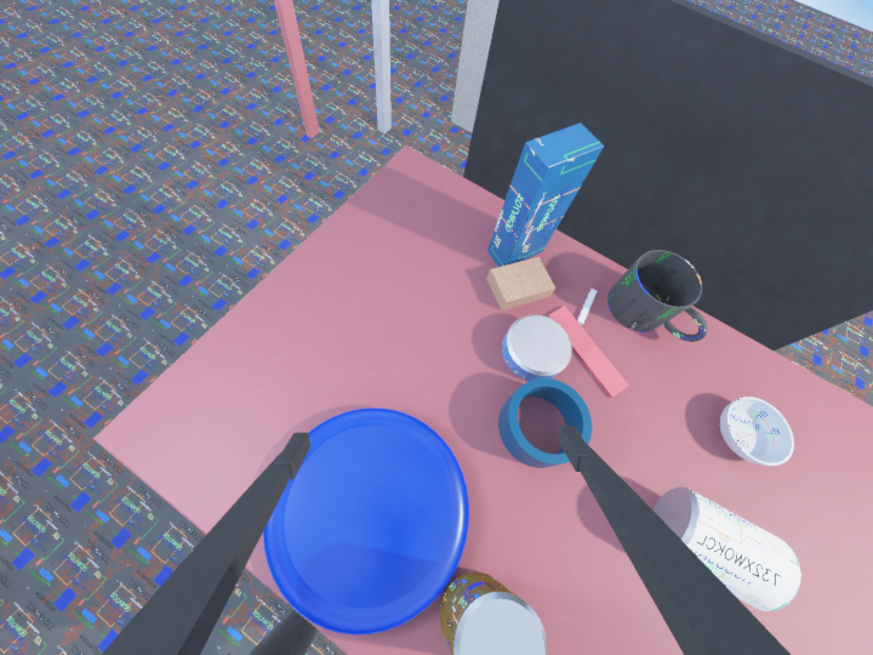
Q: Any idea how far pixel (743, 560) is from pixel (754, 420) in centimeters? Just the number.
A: 20.7
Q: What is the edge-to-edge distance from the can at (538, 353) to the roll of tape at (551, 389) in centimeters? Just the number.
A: 0.8
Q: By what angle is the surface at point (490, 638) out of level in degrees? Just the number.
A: 0
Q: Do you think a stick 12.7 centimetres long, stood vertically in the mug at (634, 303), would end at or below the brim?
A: no
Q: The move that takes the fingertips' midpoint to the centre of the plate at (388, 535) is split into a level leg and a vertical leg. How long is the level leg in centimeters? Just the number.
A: 5.1
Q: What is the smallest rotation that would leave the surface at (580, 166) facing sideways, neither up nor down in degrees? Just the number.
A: 0
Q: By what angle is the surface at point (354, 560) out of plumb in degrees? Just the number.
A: 90
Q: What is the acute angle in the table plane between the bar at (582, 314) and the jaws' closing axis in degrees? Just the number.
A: 60
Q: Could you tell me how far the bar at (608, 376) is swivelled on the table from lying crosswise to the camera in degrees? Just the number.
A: 58
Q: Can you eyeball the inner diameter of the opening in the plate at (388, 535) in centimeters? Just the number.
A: 21.2
